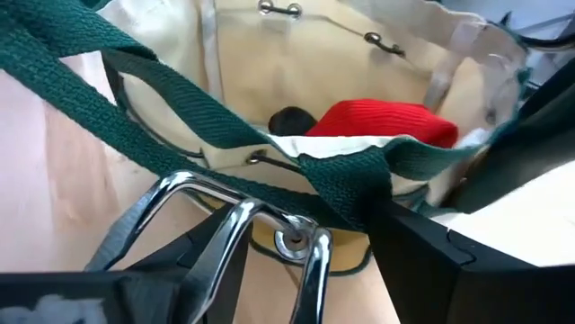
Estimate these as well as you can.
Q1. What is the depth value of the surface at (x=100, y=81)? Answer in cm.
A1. ~31.8 centimeters

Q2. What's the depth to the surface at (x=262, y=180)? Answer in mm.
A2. ~114 millimeters

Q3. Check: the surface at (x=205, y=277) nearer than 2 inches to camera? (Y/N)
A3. N

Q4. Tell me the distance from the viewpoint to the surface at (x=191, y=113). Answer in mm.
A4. ~103 millimeters

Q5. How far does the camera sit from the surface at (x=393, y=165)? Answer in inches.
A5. ~4.0 inches

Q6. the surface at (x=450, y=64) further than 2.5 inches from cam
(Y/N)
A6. Y

